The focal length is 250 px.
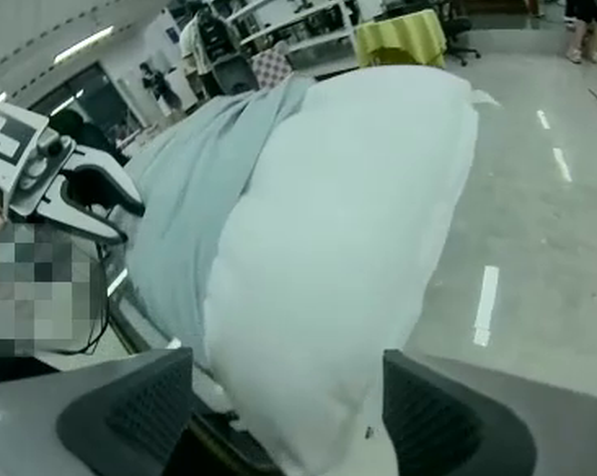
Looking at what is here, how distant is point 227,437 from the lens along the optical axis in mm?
201

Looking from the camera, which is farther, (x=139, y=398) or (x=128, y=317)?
(x=128, y=317)

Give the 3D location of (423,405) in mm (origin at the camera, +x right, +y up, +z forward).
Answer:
(37, -49, 61)

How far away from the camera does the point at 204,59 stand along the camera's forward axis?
164.1 cm

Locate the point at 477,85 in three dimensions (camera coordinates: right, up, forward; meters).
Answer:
(1.607, 1.338, 1.716)

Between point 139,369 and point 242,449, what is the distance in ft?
0.689

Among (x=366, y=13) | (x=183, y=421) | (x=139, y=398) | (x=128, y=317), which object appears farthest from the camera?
(x=366, y=13)

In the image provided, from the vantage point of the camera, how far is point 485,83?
5.541 ft

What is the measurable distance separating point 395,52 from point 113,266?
2216 mm

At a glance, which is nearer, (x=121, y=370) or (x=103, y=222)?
(x=121, y=370)

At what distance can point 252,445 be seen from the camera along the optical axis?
197mm

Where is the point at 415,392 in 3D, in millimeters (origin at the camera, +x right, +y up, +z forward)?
(36, -47, 65)

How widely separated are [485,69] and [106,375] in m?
3.216

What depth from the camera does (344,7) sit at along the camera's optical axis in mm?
2225

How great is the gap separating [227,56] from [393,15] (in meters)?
1.308

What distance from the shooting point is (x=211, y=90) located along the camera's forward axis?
73.83 inches

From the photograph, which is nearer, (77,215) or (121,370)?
(121,370)

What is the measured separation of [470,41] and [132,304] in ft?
12.680

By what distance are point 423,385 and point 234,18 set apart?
453.0 cm

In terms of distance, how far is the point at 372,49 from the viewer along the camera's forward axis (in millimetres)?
1510

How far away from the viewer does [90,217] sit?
0.197 metres

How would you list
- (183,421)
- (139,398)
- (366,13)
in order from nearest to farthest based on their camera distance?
(139,398), (183,421), (366,13)

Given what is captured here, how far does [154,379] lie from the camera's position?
0.198 ft
